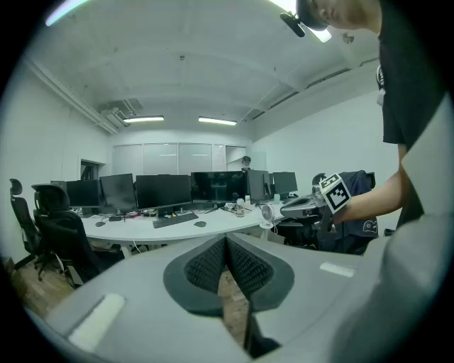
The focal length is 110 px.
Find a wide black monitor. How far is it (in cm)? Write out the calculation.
Pixel: (216, 187)
Edge pixels: (218, 171), (219, 202)
Size in pixels = √((219 - 218)² + (202 - 171)²) = 31 px
True size ≈ 35.1 cm
Depth = focal length × true size / size in pixels = 110 × 35.1 / 31 = 124.5 cm
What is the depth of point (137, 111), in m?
2.568
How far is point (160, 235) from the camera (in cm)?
64.7
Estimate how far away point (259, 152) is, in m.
3.894
